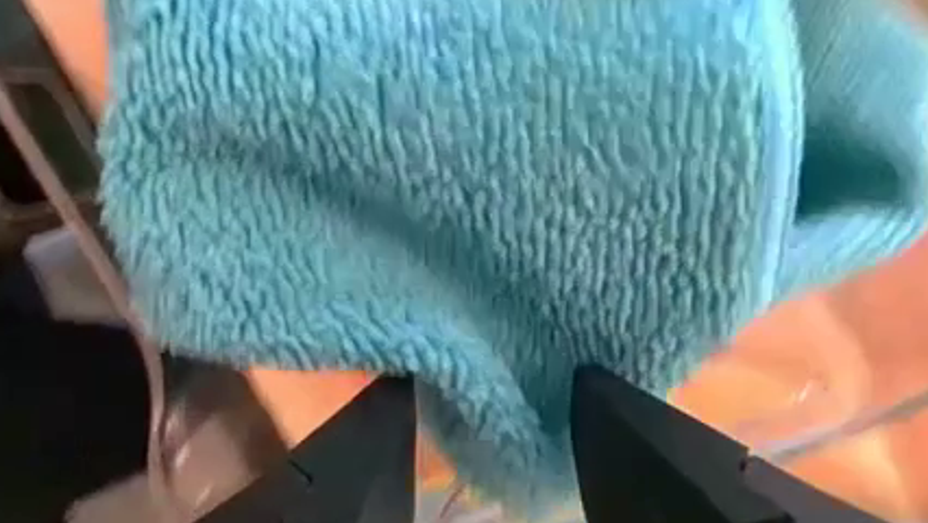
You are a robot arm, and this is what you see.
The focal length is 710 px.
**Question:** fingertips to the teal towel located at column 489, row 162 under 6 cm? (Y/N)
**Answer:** Y.

